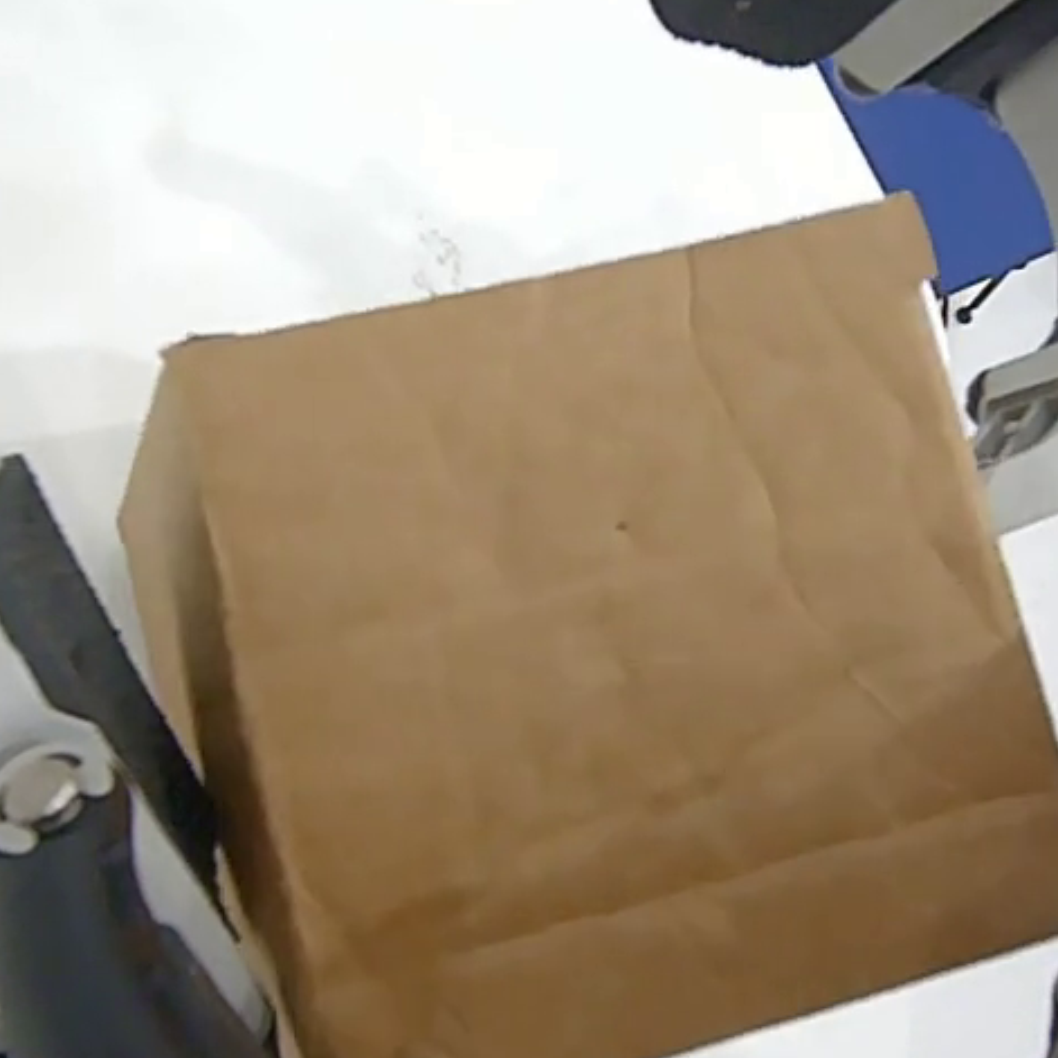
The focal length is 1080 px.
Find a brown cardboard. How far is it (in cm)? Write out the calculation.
Location: (594, 672)
Endpoints: (493, 290), (707, 1042)
Size in the image = sqrt((707 - 493)^2 + (1042 - 290)^2) = 782 px
True size: about 7.6 cm
Depth = focal length * true size / size in the image = 1080 * 7.6 / 782 = 10.5 cm
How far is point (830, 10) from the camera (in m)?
0.169
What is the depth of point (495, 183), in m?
0.307
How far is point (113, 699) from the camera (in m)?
0.087
